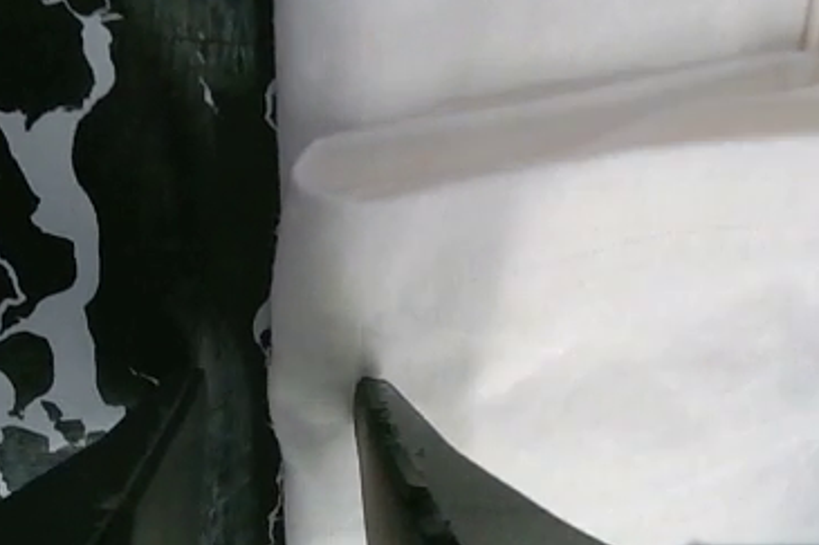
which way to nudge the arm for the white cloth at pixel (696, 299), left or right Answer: right
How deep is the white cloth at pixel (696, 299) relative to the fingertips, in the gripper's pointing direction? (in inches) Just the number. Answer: 0.9
